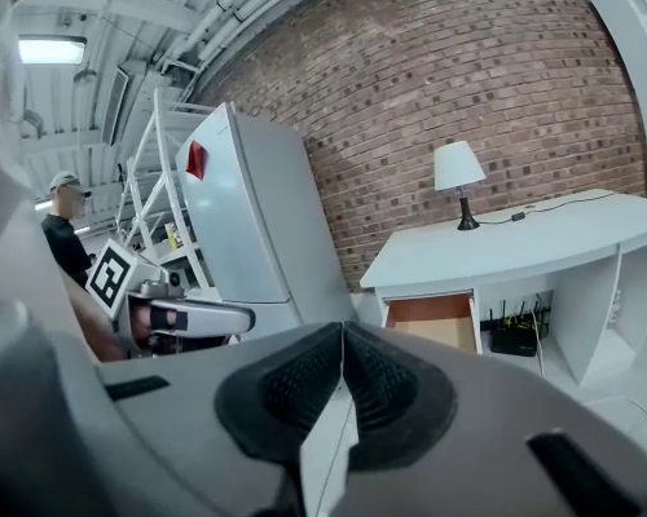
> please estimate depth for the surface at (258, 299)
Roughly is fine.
35 inches
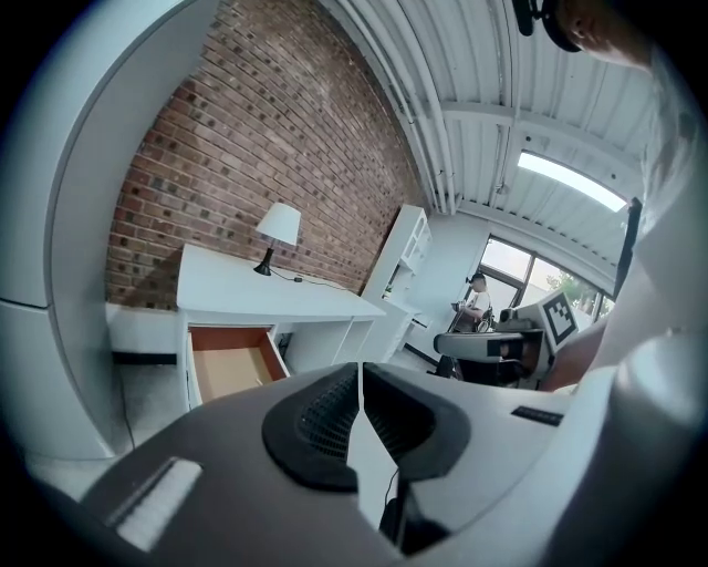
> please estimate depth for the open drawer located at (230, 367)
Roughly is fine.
18 inches
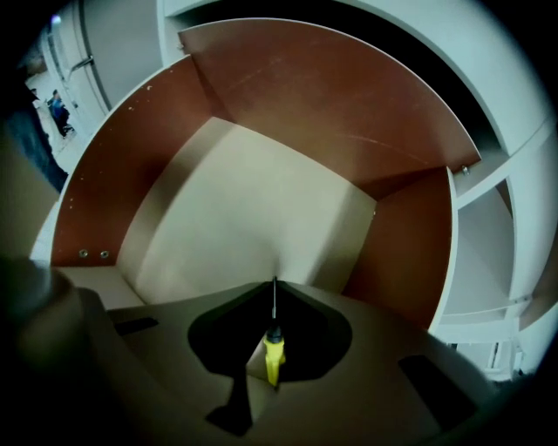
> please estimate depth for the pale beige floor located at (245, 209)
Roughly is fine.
5 inches
